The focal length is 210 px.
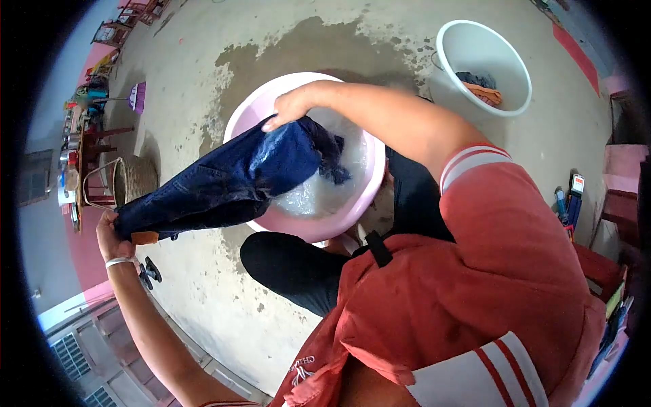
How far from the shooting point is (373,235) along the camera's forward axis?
49.6 cm

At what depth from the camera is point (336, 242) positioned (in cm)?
77.9

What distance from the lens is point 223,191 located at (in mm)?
405

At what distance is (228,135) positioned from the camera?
2.130 feet

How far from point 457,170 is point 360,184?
56.1cm

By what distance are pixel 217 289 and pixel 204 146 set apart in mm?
817

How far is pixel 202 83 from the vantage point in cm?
84.5

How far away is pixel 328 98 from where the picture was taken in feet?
0.886

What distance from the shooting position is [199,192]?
34.0cm

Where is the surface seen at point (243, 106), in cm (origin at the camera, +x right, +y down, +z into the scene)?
(-33.4, -36.5, 62.3)

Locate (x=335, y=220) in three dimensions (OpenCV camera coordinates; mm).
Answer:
(-4, 38, 678)

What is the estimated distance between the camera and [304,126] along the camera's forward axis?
1.270 feet

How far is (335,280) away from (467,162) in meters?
0.372

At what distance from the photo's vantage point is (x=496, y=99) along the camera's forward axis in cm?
49.4

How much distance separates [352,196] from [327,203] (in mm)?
95

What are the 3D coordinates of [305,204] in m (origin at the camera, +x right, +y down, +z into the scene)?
(-0.116, -0.015, 0.767)
